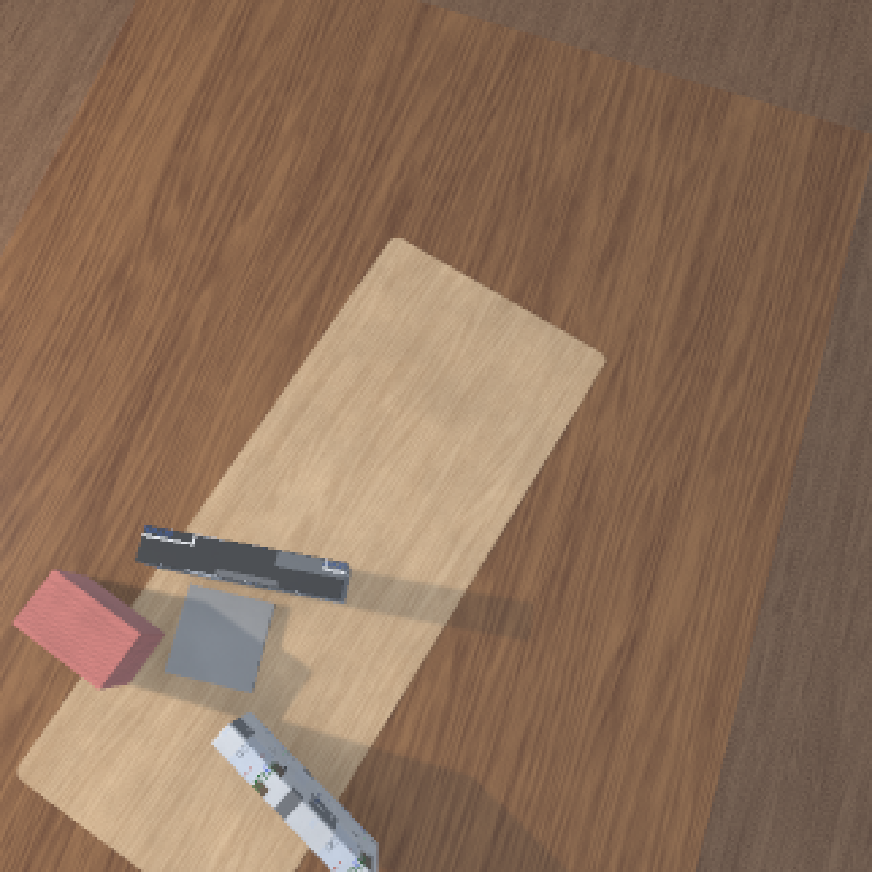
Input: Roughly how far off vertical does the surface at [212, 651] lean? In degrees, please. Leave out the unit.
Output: 90
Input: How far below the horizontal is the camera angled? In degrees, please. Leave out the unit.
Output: 73
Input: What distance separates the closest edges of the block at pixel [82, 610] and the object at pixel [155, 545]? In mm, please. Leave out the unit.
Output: 42
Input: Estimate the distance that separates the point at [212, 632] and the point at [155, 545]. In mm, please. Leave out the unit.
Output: 98
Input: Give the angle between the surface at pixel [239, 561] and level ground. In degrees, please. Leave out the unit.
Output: 0
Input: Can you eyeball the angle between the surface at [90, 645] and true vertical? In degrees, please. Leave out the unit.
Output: 90
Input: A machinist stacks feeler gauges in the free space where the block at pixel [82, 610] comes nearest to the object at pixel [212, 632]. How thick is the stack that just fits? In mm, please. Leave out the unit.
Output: 10
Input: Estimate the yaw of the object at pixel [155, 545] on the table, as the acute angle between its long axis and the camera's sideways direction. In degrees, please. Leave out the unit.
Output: 9
